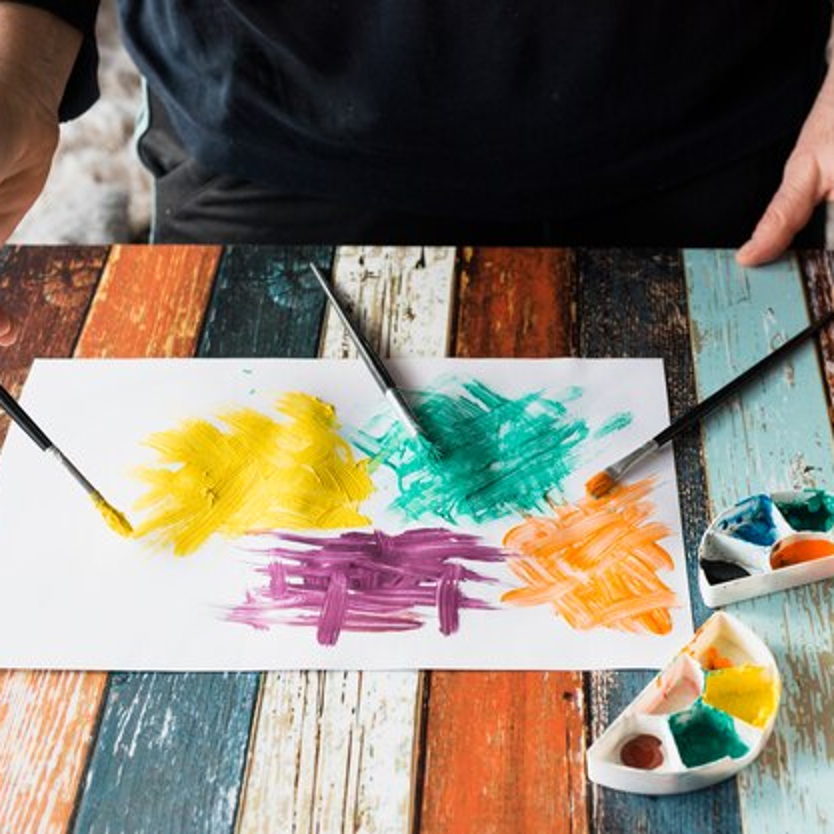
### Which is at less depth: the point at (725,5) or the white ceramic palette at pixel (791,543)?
the white ceramic palette at pixel (791,543)

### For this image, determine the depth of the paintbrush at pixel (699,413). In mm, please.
approx. 999 millimeters

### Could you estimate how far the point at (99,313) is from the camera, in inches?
approx. 41.8 inches

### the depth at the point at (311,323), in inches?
approx. 41.8 inches

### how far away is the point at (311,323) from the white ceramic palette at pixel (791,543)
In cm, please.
approx. 29.0 centimeters

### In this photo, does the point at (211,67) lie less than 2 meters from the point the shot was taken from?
yep

